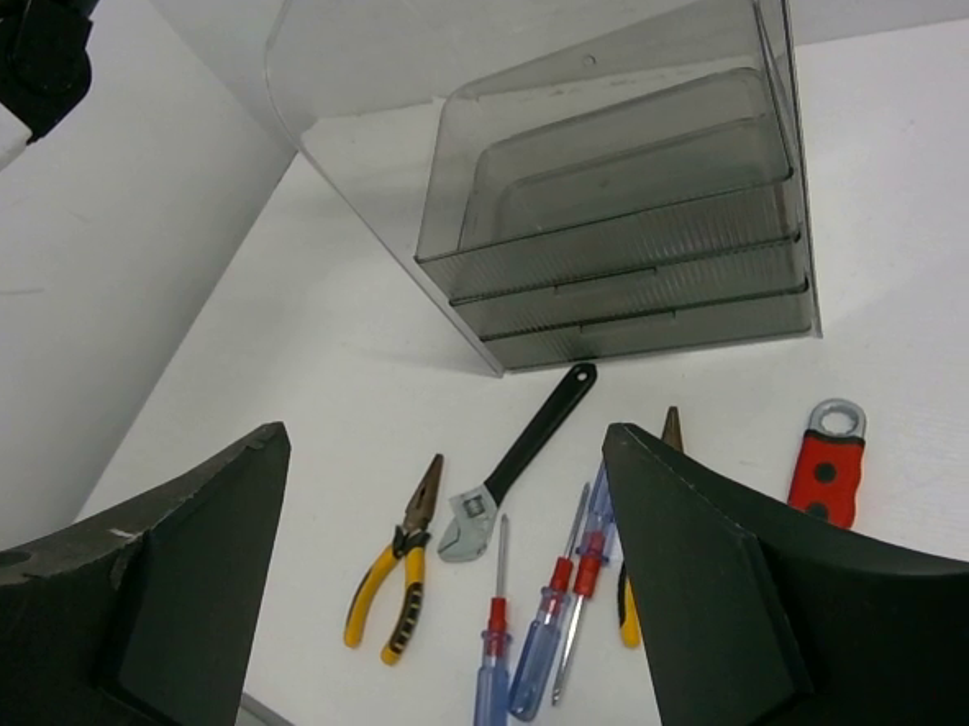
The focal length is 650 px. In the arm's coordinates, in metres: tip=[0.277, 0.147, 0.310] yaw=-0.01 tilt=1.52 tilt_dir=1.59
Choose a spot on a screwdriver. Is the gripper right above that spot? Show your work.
Screwdriver: pixel (545, 631)
Going straight down, the gripper lands at: (709, 677)
Error right in the picture ≈ -0.094 m
Error up in the picture ≈ 0.034 m
Picture right, in the arm's axes = (cos(yaw), sin(yaw)) = (cos(-0.01), sin(-0.01)) = (1.000, -0.010)
Picture up, in the arm's axes = (-sin(yaw), cos(yaw)) = (0.010, 1.000)
Move = error right * picture right + error up * picture up = -0.094 * (1.000, -0.010) + 0.034 * (0.010, 1.000) = (-0.094, 0.035) m
New position = tip + move = (0.277, 0.147) + (-0.094, 0.035) = (0.183, 0.182) m
Distance to move = sqrt((-0.094)^2 + 0.035^2) = 0.100 m
Lined up (within 0.02 m)? 0.100 >= 0.02, so no
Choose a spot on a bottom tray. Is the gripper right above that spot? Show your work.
Bottom tray: pixel (781, 315)
Going straight down, the gripper lands at: (709, 677)
Error right in the picture ≈ 0.104 m
Error up in the picture ≈ 0.206 m
Picture right, in the arm's axes = (cos(yaw), sin(yaw)) = (cos(-0.01), sin(-0.01)) = (1.000, -0.010)
Picture up, in the arm's axes = (-sin(yaw), cos(yaw)) = (0.010, 1.000)
Move = error right * picture right + error up * picture up = 0.104 * (1.000, -0.010) + 0.206 * (0.010, 1.000) = (0.106, 0.205) m
New position = tip + move = (0.277, 0.147) + (0.106, 0.205) = (0.383, 0.352) m
Distance to move = sqrt(0.106^2 + 0.205^2) = 0.231 m
Lined up (within 0.02 m)? 0.231 >= 0.02, so no
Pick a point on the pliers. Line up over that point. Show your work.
Pliers: pixel (409, 536)
Going straight down, the gripper lands at: (709, 677)
Error right in the picture ≈ -0.200 m
Error up in the picture ≈ 0.118 m
Picture right, in the arm's axes = (cos(yaw), sin(yaw)) = (cos(-0.01), sin(-0.01)) = (1.000, -0.010)
Picture up, in the arm's axes = (-sin(yaw), cos(yaw)) = (0.010, 1.000)
Move = error right * picture right + error up * picture up = -0.200 * (1.000, -0.010) + 0.118 * (0.010, 1.000) = (-0.199, 0.120) m
New position = tip + move = (0.277, 0.147) + (-0.199, 0.120) = (0.078, 0.267) m
Distance to move = sqrt((-0.199)^2 + 0.120^2) = 0.232 m
Lined up to begin with (within 0.02 m)? 0.232 >= 0.02, so no
